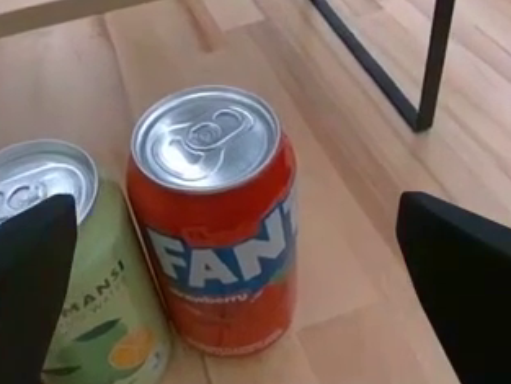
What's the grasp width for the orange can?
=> Looks like 59 millimeters.
